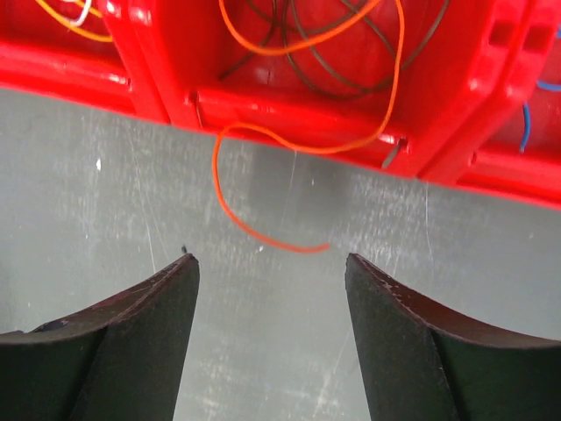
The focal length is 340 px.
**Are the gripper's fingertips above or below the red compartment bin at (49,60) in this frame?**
In the frame, the gripper's fingertips are below the red compartment bin at (49,60).

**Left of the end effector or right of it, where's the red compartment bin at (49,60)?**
Looks like left.

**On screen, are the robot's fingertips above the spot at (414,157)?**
No.

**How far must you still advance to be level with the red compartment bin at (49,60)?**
The red compartment bin at (49,60) is 7.0 centimetres ahead.

